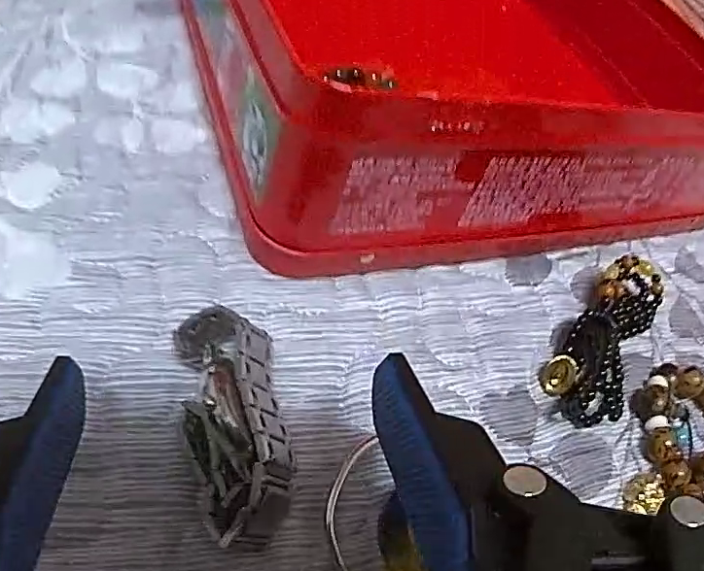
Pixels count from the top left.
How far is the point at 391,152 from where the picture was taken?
About 14.8 centimeters.
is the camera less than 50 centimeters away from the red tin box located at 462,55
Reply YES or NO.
YES
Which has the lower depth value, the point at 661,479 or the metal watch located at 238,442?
It looks like the metal watch located at 238,442 is nearer.
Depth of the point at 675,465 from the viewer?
Maybe 16.7 centimeters.
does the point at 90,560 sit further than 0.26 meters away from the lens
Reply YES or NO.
NO
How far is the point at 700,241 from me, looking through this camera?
It's about 26.2 centimeters away.
